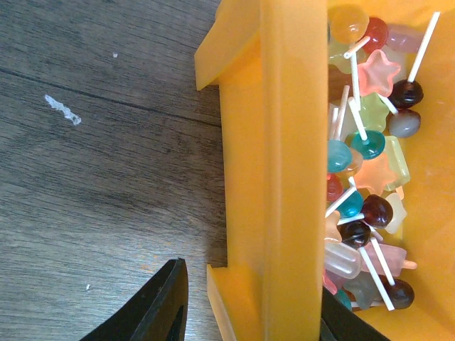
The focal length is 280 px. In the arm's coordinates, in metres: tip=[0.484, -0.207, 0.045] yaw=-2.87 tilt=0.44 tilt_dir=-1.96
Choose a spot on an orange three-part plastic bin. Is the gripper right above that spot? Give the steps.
Orange three-part plastic bin: pixel (263, 51)
Going straight down, the gripper lands at: (211, 242)
Gap right in the image ≈ -0.004 m
Gap up in the image ≈ 0.061 m
Image right, in the arm's axes = (cos(yaw), sin(yaw)) = (cos(-2.87), sin(-2.87)) = (-0.963, -0.268)
Image up, in the arm's axes = (-sin(yaw), cos(yaw)) = (0.268, -0.963)
Move = gap right × image right + gap up × image up = -0.004 × (-0.963, -0.268) + 0.061 × (0.268, -0.963) = (0.020, -0.058) m
New position = tip + move = (0.484, -0.207) + (0.020, -0.058) = (0.504, -0.265) m
Length of the move = √(0.020² + (-0.058)²) = 0.061 m
Lined up (within 0.02 m)? 0.061 ≥ 0.02, so no
